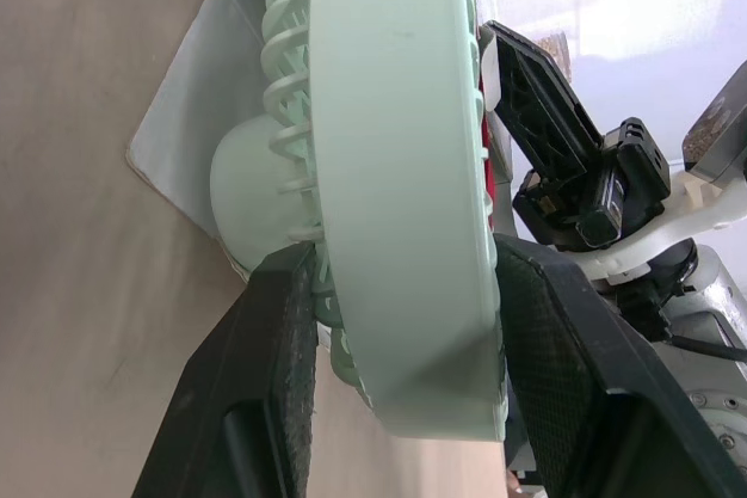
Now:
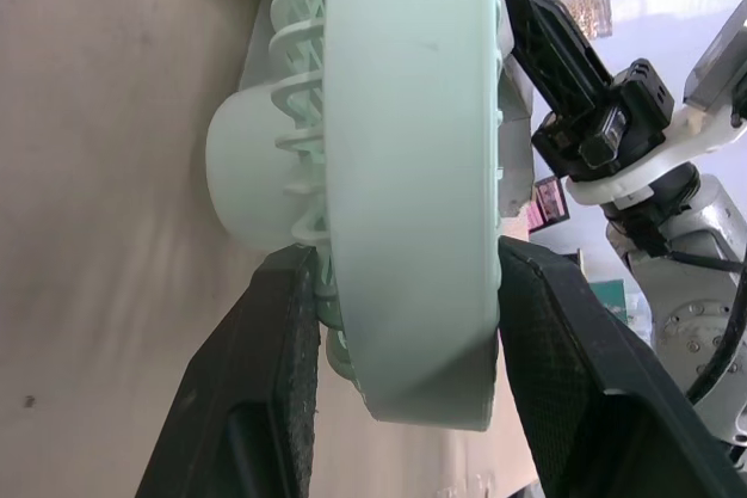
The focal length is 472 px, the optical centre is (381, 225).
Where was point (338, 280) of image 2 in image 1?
moved
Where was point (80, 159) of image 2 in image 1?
out of view
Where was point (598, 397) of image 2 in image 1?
on the gripper
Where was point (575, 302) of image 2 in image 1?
on the gripper
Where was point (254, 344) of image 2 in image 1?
on the gripper
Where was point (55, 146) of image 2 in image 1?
out of view
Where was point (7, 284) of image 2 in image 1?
out of view
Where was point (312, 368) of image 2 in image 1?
on the gripper
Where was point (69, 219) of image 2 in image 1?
out of view
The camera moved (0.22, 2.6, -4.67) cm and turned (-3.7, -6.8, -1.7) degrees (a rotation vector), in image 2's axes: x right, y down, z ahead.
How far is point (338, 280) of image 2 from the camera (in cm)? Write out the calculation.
Same point in image 1: it moved, so can't triangulate
Depth by eye ≈ 7.7 cm
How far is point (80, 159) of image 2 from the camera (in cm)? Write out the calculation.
Same point in image 1: out of view, so can't triangulate
Depth by eye ≈ 11.4 cm
